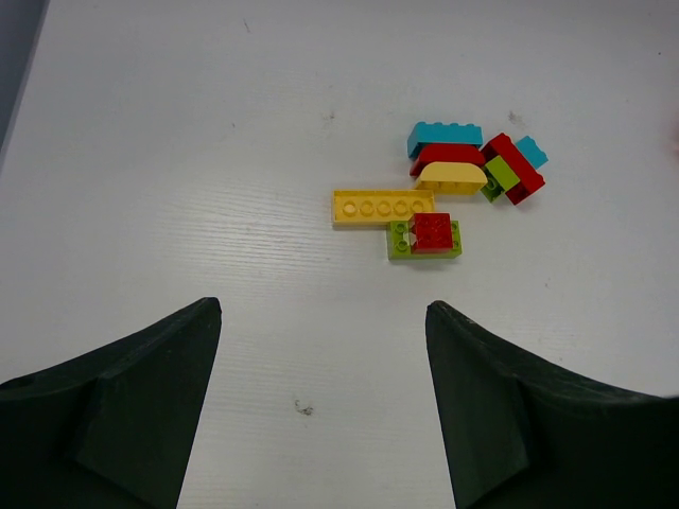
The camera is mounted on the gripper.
1. Which one's nearer, the surface at (x=286, y=48) or the lime plate at (x=400, y=250)?
The lime plate at (x=400, y=250)
